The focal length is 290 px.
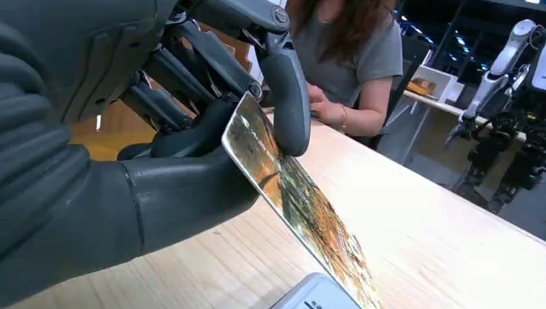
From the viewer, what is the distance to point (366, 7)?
0.777 metres

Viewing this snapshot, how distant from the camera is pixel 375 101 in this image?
2.803 feet

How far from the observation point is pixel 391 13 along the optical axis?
0.789 metres

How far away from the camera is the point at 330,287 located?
0.535 feet

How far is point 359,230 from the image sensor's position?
285 mm

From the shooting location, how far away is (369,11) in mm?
777

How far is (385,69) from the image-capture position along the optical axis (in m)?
0.817
